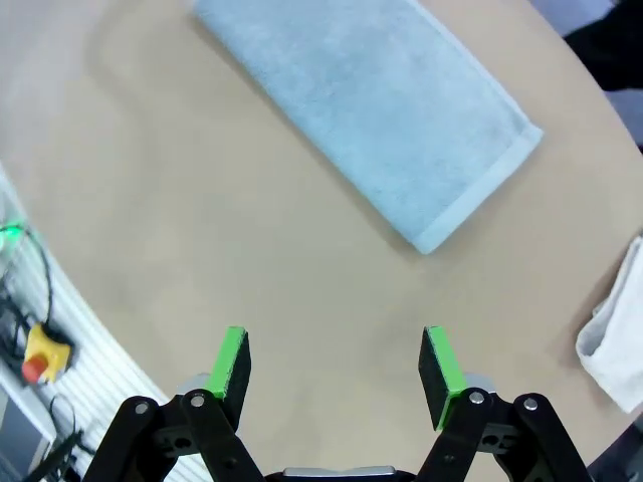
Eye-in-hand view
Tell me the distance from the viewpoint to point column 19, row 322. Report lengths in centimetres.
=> 50.1
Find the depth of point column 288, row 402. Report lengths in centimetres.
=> 35.9
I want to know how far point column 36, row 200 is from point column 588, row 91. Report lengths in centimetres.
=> 65.9
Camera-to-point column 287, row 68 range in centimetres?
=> 31.4
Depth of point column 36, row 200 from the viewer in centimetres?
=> 35.2
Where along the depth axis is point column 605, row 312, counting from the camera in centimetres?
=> 30.8
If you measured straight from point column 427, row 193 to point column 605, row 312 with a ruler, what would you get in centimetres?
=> 24.4
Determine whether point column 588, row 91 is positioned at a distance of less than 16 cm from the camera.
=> no
